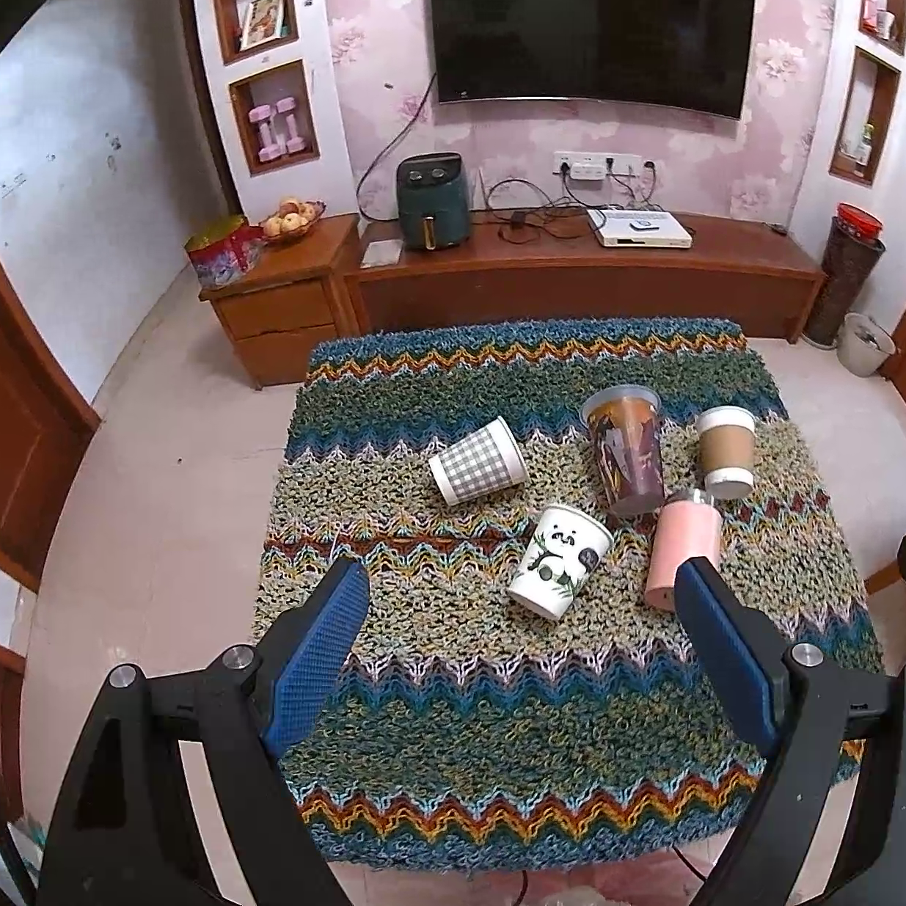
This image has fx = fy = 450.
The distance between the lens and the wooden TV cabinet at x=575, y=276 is 1.381 m.
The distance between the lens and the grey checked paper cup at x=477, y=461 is 0.428 m.
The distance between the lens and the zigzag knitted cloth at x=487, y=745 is 0.321 m.
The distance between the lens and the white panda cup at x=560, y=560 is 0.364 m.
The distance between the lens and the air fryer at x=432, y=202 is 1.222 m.
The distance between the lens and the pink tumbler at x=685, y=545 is 0.369 m.
